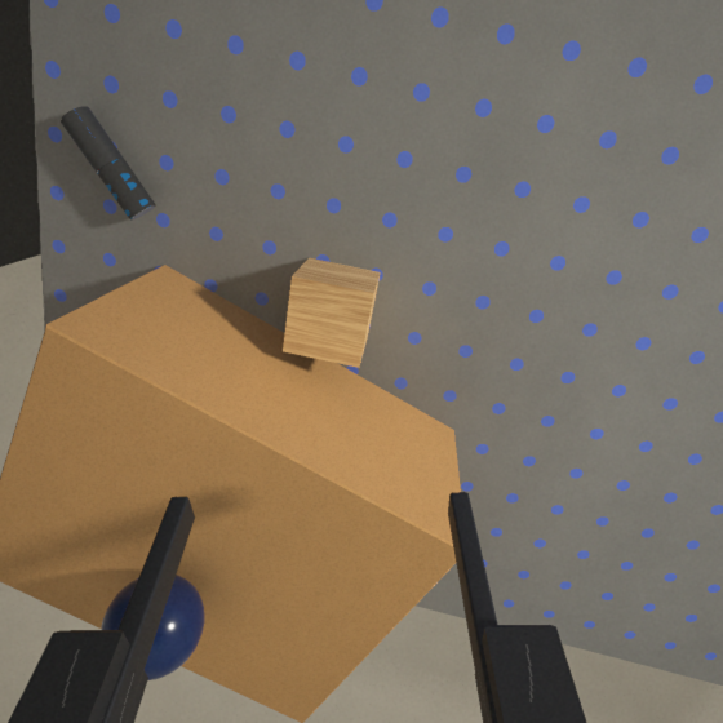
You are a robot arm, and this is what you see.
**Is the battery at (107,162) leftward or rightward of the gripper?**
Left

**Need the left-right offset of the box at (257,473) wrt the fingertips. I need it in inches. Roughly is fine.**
1 inch left

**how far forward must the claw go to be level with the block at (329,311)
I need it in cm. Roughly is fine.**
9 centimeters

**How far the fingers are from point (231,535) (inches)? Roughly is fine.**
3 inches

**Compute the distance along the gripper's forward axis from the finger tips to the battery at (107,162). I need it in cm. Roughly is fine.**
14 centimeters

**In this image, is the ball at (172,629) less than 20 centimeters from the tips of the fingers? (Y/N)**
Y

